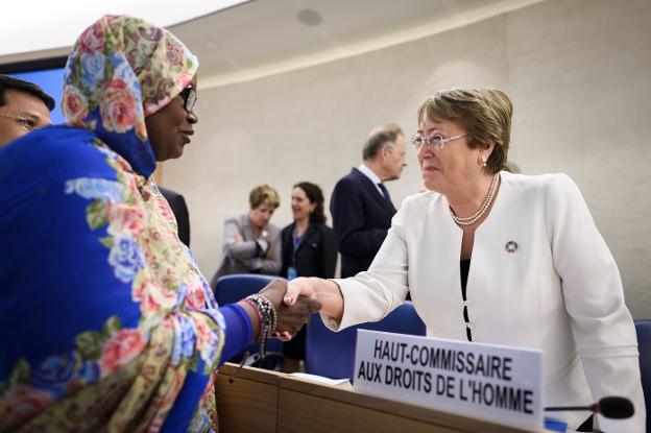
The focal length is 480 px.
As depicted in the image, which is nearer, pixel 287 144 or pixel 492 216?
pixel 492 216

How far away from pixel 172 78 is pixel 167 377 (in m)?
0.66

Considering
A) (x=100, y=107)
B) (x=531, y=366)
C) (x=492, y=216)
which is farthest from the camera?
(x=492, y=216)

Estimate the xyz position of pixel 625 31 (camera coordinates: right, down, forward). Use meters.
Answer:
(2.34, -1.44, 3.75)

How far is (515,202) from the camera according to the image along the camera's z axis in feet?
5.08

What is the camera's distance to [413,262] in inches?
66.6

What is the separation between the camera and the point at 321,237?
409 centimetres

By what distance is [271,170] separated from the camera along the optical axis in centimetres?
586

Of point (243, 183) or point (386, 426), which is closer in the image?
point (386, 426)

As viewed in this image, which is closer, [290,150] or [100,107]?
[100,107]

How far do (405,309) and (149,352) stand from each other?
4.54 ft

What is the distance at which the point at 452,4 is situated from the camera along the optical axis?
4.36m

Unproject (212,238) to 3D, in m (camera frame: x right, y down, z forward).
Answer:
(-1.50, 0.29, 6.38)

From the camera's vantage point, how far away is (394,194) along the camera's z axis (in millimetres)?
4977

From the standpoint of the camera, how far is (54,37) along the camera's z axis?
4.71 m

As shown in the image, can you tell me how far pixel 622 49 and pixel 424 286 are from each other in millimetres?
3288

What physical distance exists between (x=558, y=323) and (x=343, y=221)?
5.67 ft

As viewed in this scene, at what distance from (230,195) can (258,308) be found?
5.23 meters

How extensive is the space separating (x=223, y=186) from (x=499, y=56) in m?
3.64

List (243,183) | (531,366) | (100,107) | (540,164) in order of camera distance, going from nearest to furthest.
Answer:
(531,366) → (100,107) → (540,164) → (243,183)

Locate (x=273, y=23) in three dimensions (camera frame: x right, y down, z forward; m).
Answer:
(-0.52, -1.94, 4.83)

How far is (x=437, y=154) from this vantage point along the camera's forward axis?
1629 millimetres

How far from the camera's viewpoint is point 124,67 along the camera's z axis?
102 cm
